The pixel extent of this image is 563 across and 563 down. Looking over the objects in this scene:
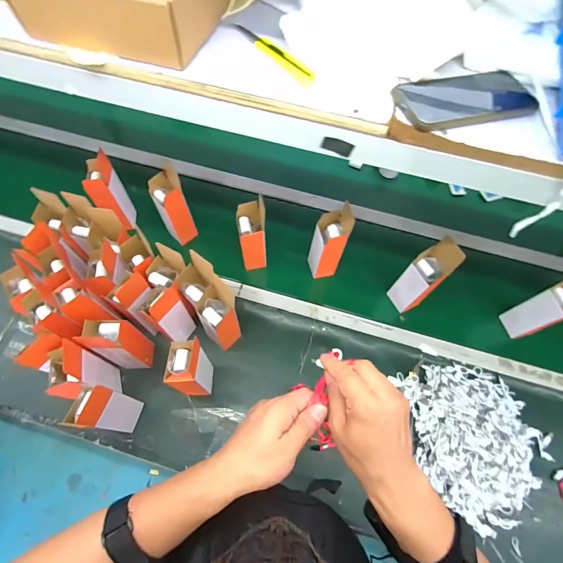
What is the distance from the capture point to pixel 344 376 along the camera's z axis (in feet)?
1.129

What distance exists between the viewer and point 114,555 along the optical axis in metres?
0.284

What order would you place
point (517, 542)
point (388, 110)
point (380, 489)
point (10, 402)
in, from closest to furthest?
point (380, 489), point (388, 110), point (517, 542), point (10, 402)

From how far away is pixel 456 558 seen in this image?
1.003ft

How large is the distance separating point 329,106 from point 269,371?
60.9 cm

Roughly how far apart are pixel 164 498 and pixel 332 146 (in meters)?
0.422

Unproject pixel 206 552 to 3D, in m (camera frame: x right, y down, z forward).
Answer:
(-0.072, 0.259, 0.313)

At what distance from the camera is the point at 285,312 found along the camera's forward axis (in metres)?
0.841

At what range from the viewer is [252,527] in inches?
13.46

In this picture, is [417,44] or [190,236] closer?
[417,44]

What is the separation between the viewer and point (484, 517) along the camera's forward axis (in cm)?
63.1

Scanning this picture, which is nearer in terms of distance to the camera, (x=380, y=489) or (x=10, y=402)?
(x=380, y=489)

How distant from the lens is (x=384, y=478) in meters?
0.313

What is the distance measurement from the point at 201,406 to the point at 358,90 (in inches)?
26.86

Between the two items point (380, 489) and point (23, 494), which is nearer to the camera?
point (380, 489)

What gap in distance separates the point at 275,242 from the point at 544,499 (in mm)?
860

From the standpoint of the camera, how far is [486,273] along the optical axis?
91.0 centimetres

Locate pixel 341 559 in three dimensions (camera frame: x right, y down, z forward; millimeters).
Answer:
(63, 293, 345)

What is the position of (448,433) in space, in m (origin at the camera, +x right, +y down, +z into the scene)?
(0.349, 0.317, 0.683)

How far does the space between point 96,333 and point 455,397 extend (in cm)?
75.7

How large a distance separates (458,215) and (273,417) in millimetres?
1022

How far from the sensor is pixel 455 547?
1.008 ft

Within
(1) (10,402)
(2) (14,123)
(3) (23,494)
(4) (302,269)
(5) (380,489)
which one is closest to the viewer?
(5) (380,489)
